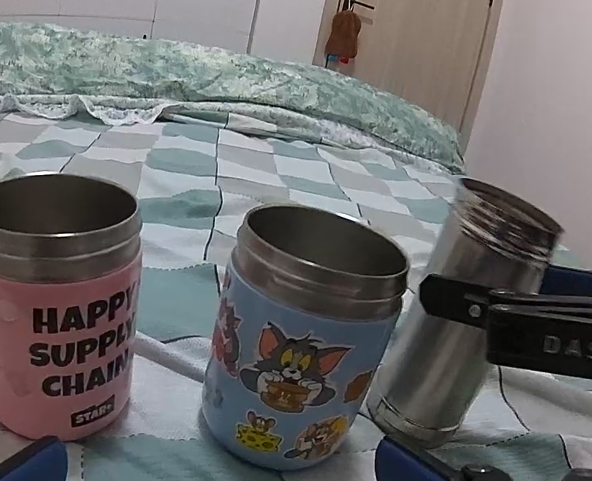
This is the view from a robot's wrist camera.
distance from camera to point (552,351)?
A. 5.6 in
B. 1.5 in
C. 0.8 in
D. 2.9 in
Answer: A
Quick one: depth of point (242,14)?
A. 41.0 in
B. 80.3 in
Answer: B
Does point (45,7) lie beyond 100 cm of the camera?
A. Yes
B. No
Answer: A
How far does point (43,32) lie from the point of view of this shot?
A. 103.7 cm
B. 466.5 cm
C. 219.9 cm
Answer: A
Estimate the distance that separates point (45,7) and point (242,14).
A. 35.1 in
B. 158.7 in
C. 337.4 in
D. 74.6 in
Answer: A
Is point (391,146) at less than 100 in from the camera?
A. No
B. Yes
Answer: B
